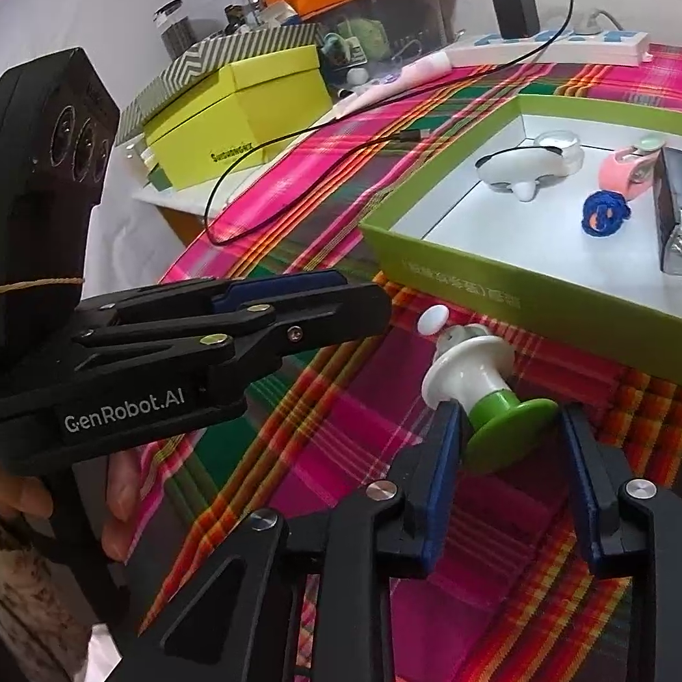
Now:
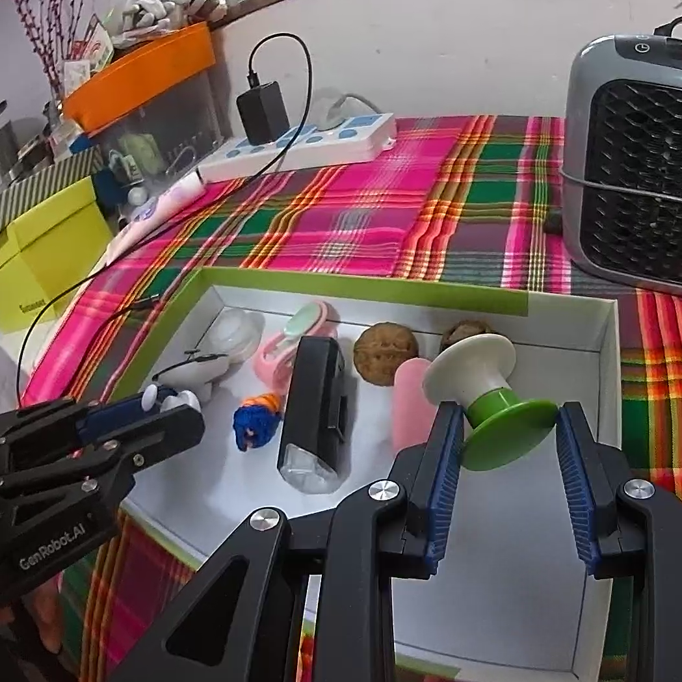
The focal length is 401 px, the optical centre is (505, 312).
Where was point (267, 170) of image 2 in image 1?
[523, 60]
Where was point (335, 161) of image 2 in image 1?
[599, 61]
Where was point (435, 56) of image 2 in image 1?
out of view
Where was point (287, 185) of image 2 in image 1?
[552, 72]
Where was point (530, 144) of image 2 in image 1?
out of view
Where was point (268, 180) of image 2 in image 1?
[527, 67]
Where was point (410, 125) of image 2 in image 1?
[659, 48]
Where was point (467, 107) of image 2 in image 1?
out of view
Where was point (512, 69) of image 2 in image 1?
out of view
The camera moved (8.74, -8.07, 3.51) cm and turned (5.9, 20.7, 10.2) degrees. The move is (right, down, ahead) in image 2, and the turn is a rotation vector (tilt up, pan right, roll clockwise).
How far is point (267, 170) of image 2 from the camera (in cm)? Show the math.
In image 1: (523, 60)
Lens distortion: too large to triangulate
Depth by eye ≈ 35.8 cm
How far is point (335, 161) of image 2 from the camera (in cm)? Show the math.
In image 1: (599, 61)
Lens distortion: too large to triangulate
Depth by eye ≈ 34.8 cm
